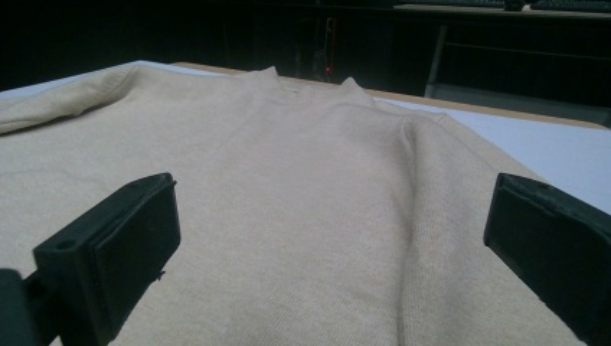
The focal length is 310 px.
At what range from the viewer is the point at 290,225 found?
206 mm

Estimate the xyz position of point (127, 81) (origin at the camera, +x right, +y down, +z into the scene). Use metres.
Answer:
(-0.232, -0.119, 0.407)

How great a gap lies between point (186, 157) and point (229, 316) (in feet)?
0.565

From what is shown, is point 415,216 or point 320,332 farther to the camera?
point 415,216

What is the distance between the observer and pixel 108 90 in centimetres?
38.9

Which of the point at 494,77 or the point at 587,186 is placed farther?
the point at 494,77

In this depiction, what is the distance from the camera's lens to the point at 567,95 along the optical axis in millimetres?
1358

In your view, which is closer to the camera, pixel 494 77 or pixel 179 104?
pixel 179 104

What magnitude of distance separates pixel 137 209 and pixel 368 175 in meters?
0.207

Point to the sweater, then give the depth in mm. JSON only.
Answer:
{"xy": [288, 144], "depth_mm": 308}

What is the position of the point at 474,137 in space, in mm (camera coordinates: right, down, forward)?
(159, -33, 291)

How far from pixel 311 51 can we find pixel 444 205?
6.171ft

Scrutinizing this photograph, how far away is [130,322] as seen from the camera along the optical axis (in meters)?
0.147

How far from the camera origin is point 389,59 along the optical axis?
168.7 cm

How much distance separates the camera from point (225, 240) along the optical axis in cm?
19.5

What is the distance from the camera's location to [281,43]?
1656 mm

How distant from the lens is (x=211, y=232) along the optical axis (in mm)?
201

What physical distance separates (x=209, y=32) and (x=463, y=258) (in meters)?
1.330
